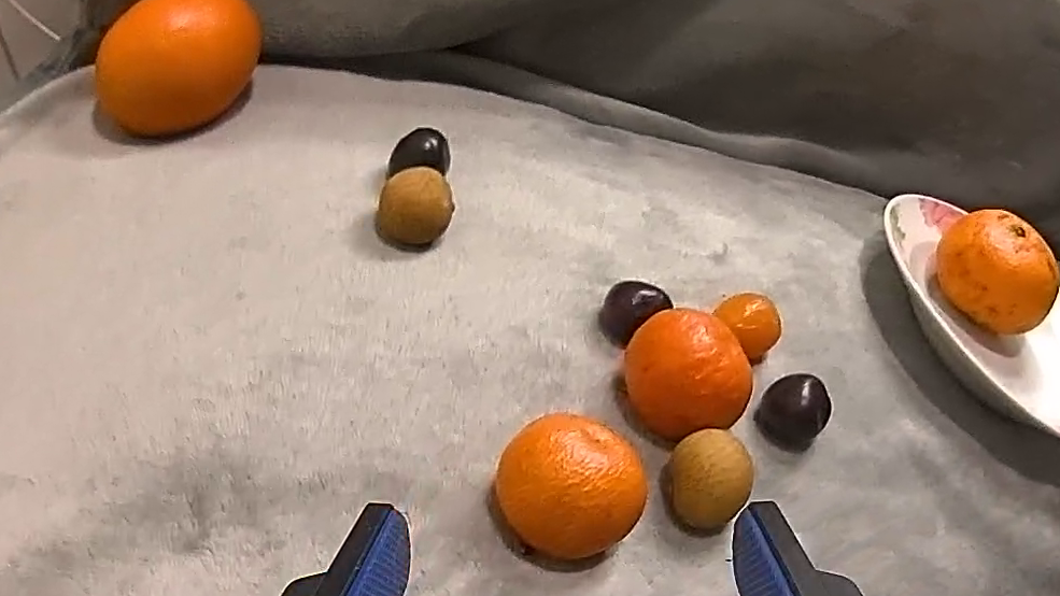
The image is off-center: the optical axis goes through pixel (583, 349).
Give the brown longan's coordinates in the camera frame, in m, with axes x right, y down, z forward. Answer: (0.037, 0.036, 0.175)
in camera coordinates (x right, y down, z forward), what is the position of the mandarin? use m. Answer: (0.000, 0.036, 0.150)
